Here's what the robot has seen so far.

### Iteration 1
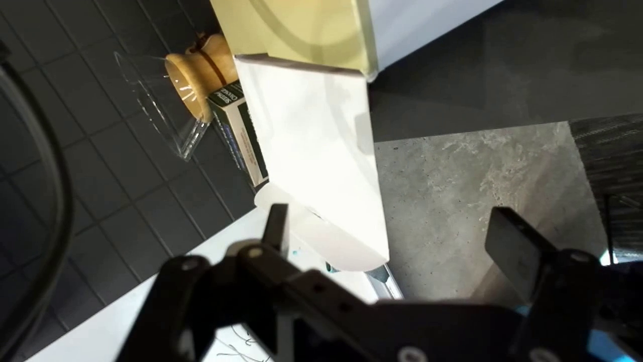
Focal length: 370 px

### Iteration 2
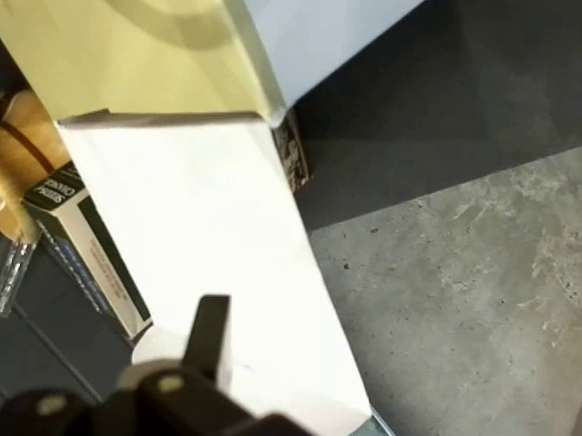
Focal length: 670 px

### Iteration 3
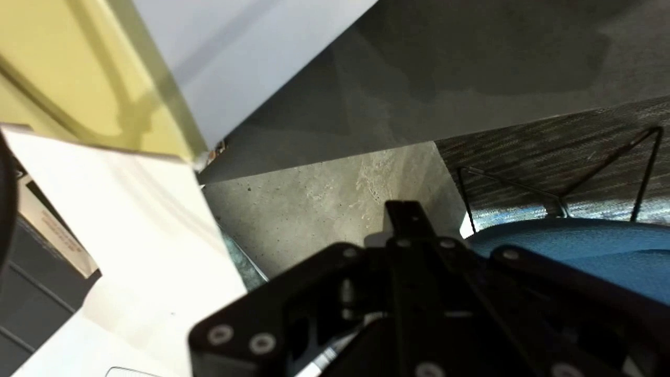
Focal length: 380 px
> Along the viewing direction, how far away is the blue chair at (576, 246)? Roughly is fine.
I'd say 732 millimetres.
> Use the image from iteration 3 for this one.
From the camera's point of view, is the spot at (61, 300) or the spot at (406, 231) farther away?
The spot at (61, 300) is the farther one.
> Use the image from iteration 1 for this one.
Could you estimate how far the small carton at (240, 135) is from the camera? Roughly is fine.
Maybe 345 millimetres.
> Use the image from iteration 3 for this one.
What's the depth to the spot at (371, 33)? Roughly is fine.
I'd estimate 239 millimetres.
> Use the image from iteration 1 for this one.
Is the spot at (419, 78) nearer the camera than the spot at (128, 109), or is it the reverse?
That would be the spot at (419, 78).
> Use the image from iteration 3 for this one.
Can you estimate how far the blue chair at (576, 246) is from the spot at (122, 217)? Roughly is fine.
That's roughly 791 millimetres.
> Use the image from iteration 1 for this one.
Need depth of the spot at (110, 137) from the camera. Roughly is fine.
475 millimetres or so.
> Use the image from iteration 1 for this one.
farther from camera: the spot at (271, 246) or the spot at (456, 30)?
The spot at (456, 30) lies farther out.
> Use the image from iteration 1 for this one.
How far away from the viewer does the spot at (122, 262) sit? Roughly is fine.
Around 481 millimetres.
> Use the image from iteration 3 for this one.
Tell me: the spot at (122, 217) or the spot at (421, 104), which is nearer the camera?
The spot at (122, 217) is nearer the lens.
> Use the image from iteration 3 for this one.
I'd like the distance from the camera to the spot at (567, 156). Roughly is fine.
It's roughly 1204 millimetres from the lens.
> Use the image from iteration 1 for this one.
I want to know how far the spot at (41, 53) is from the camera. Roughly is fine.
About 446 millimetres.
